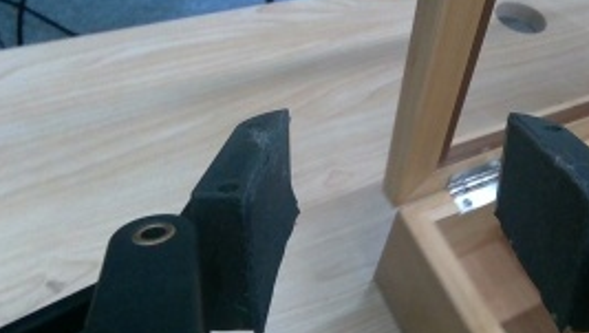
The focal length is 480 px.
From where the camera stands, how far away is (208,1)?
4.613ft

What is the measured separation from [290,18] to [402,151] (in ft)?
0.815

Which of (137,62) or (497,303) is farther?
(137,62)

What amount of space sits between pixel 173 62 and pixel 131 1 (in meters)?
1.157

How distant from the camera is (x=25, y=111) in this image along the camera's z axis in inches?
13.36

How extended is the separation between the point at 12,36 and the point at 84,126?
3.834 feet

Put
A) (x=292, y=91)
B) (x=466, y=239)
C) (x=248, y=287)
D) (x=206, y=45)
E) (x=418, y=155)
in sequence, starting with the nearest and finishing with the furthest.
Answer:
(x=248, y=287) → (x=418, y=155) → (x=466, y=239) → (x=292, y=91) → (x=206, y=45)

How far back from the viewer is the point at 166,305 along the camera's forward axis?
0.195 ft

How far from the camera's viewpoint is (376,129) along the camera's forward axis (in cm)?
33.6

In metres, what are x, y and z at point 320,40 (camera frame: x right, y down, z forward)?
(0.023, -0.105, 0.393)

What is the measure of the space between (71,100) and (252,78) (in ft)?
0.406

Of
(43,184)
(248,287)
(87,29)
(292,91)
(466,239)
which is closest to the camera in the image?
(248,287)

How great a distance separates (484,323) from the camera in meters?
0.181

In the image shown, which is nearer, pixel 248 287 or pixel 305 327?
pixel 248 287

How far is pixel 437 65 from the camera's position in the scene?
6.66 inches

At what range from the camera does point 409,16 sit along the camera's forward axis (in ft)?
1.370

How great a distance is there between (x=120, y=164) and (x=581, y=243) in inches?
11.32

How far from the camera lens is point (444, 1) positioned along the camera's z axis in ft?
0.496

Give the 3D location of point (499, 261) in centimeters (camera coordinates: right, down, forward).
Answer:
(12.0, 5.5, 27.0)

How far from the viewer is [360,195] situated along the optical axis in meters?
0.304

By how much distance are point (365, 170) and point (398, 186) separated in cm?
10.5

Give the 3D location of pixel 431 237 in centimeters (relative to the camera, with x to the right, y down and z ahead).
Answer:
(5.9, 3.0, 20.3)

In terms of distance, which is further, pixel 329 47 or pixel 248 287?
pixel 329 47
